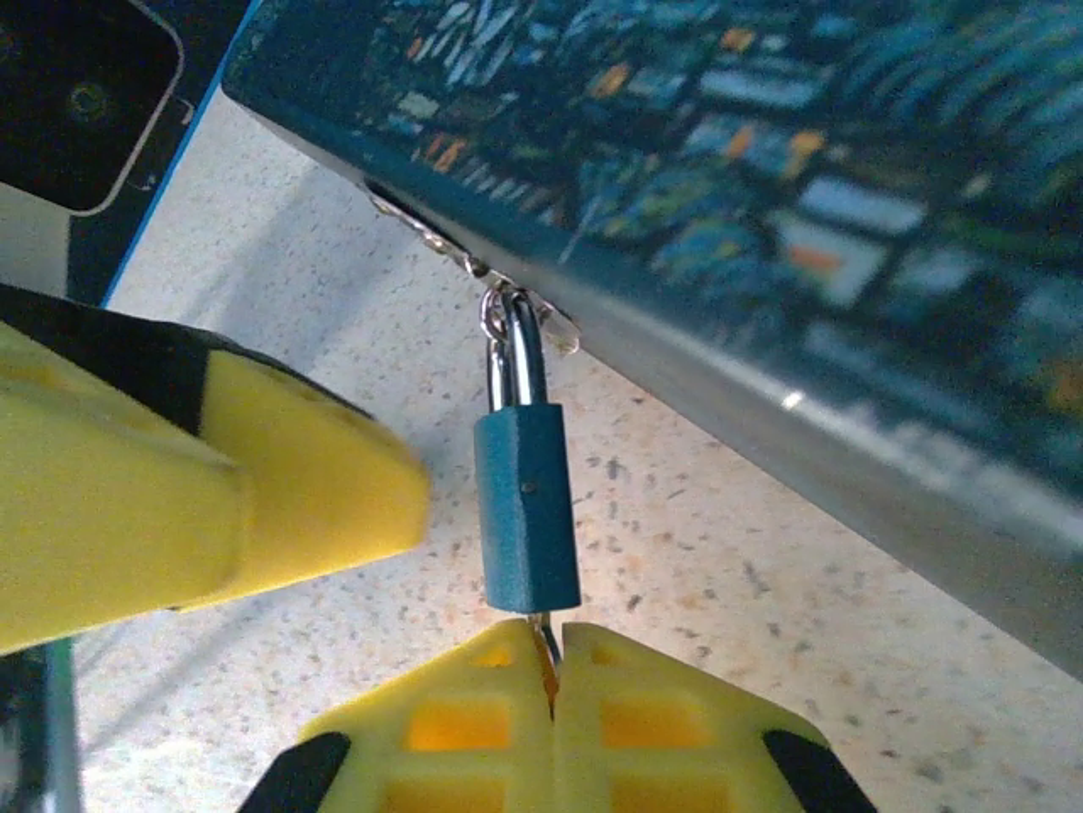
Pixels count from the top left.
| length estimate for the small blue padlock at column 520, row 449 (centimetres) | 4.1 |
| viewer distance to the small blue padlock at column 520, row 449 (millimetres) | 80 |
